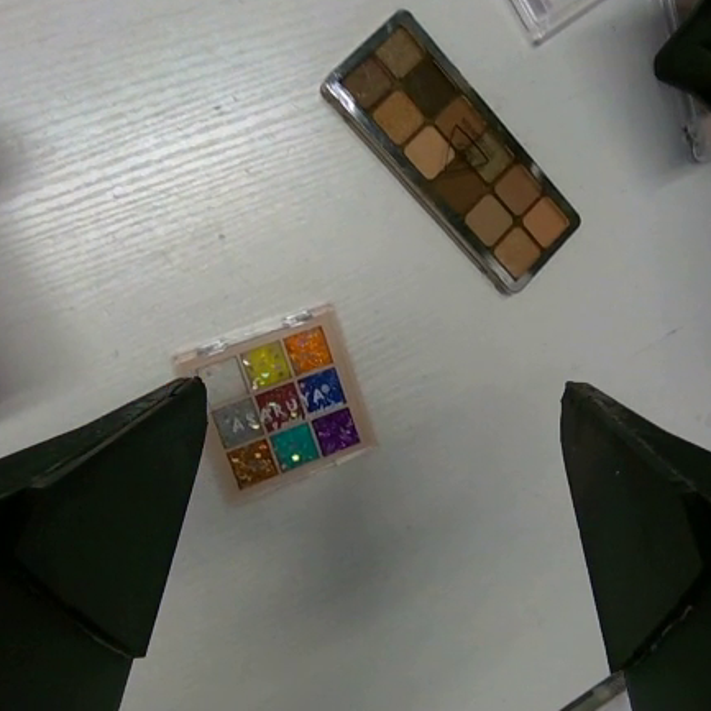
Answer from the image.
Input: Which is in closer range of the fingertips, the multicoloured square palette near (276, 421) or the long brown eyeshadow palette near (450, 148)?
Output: the multicoloured square palette
